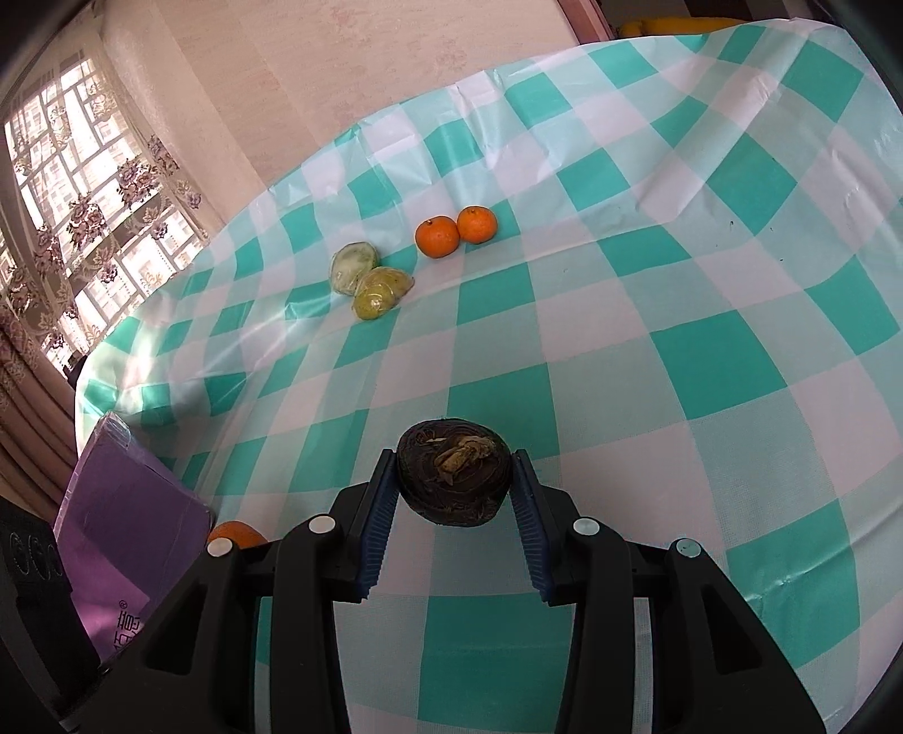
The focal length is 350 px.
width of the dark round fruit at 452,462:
3.8 cm
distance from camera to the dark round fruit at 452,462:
10.9 cm
